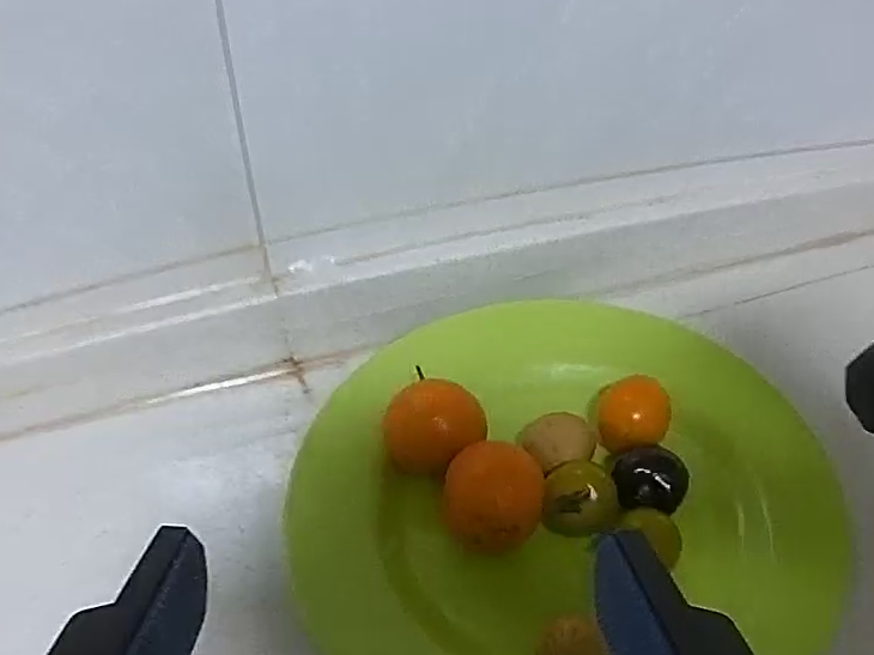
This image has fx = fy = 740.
> Is the dark fruit at (650, 477) found to the left or right of the little orange fruit at (491, 487) in this wrist-cam image?
Right
> From the viewpoint of the camera, is the dark fruit at (650, 477) to the right or left of the green plate at (424, 628)?
Right
> Is the little orange fruit at (491, 487) slimmer than 2 centimetres? Write 1 for yes and 0 for no.
0
> With the green plate at (424, 628) as the fixed target, is the dark fruit at (650, 477) moved down or up in the image?
Down
> Moving the green plate at (424, 628) toward the little orange fruit at (491, 487): up or down, as seen in the picture?
Up
